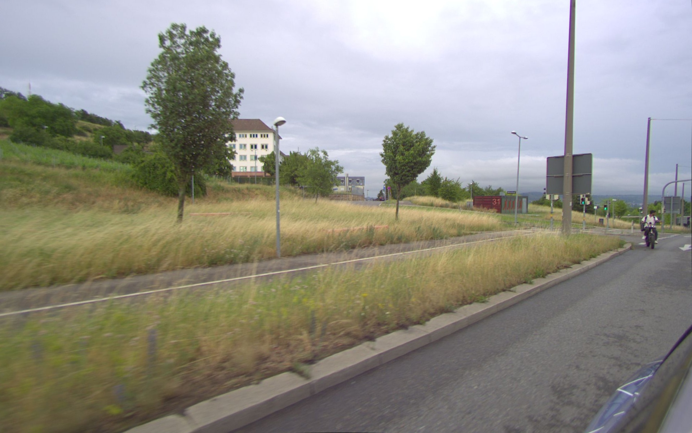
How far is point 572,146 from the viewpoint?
16468 mm

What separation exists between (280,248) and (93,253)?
485cm

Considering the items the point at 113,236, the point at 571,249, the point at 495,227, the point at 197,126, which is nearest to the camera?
the point at 113,236

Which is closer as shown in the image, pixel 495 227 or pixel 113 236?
pixel 113 236

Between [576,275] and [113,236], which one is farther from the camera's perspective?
[113,236]

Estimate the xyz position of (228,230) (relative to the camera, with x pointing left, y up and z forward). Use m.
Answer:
(3.48, -0.54, 11.04)

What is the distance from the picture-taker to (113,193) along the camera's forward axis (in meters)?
30.6

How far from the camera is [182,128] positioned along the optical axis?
486 inches

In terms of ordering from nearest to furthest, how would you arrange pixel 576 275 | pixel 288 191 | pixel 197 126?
1. pixel 576 275
2. pixel 197 126
3. pixel 288 191

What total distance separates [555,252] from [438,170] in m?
64.2

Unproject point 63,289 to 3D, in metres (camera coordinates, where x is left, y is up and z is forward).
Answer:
(5.39, -1.44, 6.95)

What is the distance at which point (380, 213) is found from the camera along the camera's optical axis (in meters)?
26.0

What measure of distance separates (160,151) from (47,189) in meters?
20.2

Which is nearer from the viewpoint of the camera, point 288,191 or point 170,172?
point 170,172

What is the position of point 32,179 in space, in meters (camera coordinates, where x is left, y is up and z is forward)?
(23.57, 2.39, 27.26)

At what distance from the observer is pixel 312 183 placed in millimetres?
37613

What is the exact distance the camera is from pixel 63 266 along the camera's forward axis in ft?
24.9

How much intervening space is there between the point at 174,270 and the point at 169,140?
6078mm

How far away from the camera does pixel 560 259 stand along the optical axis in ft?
30.8

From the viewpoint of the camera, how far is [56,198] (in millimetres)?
26087

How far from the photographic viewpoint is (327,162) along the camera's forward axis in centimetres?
3812

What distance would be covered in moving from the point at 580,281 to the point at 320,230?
760 cm

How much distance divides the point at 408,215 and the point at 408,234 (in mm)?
9091
